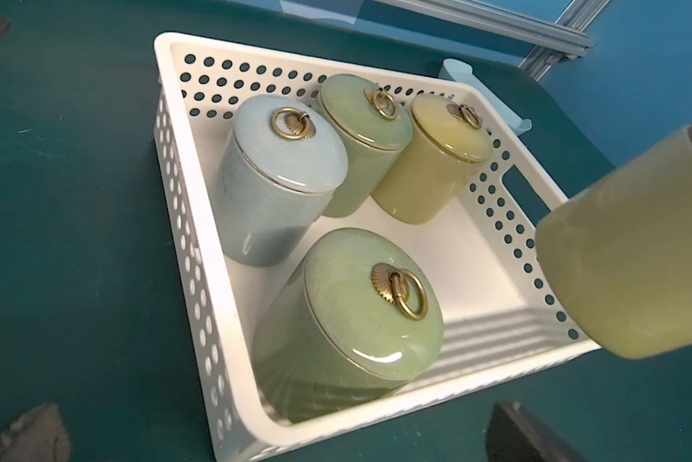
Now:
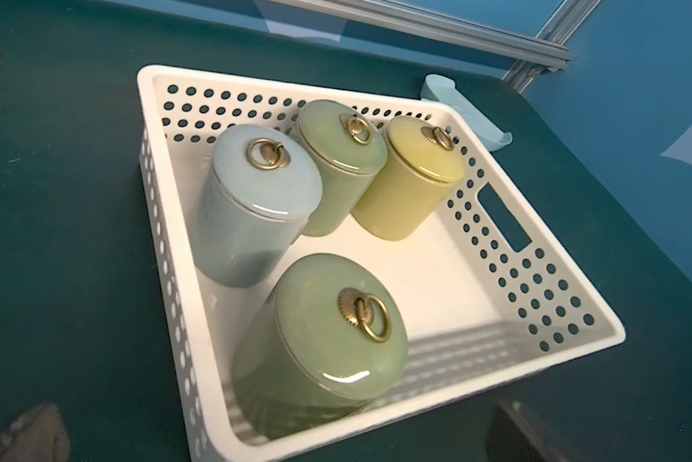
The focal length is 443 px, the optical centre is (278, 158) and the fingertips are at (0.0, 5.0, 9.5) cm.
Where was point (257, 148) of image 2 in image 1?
[281, 118]
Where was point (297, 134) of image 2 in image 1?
[319, 108]
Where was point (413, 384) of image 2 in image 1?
[443, 369]
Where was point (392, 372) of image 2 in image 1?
[428, 352]
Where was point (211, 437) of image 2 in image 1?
[239, 416]
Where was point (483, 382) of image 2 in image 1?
[513, 369]
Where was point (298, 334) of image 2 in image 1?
[329, 311]
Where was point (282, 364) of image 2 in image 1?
[310, 343]
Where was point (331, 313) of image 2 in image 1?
[364, 289]
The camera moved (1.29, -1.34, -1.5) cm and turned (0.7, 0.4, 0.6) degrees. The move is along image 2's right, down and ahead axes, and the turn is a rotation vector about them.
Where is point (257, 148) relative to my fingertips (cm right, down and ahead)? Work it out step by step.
In image 1: (281, 118)
Lens distortion: small, but non-square pixels can throw off triangulation
Depth ≈ 28.0 cm
Right of the camera = (x − centre x) × depth ÷ focal length = (257 − 278) × 28.0 ÷ 443 = -1.3 cm
Down from the camera = (y − centre y) × depth ÷ focal length = (148 − 158) × 28.0 ÷ 443 = -0.6 cm
From the fingertips = (right, down, depth) − fingertips = (-1.3, -0.6, 28.0) − (0.0, 5.0, 9.5) = (-1.3, -5.6, 18.5) cm
Would the fingertips close on that exact spot? no
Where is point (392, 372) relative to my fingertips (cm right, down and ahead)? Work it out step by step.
In image 1: (428, 352)
Lens distortion: small
With the camera's turn undone = (428, 352) rotated by (-0.7, -0.4, -0.6) degrees = (427, 356)
Disparity in x = 427 − 392 = 35 px
Pixels from centre = 427 − 278 = 149 px
Depth = (focal length × move right − pixels from centre × move ahead) ÷ disparity = (443 × 1.29 − 149 × (-1.5)) ÷ 35 = (571.47 − (-223.5)) ÷ 35 = 794.97 ÷ 35 = 22.7 cm
Right of the camera ≈ 5.8 cm
Down from the camera ≈ 10.2 cm
From the fingertips = (right, down, depth) − fingertips = (5.8, 10.2, 22.7) − (0.0, 5.0, 9.5) = (5.8, 5.2, 13.2) cm
Would the fingertips close on that exact spot? no
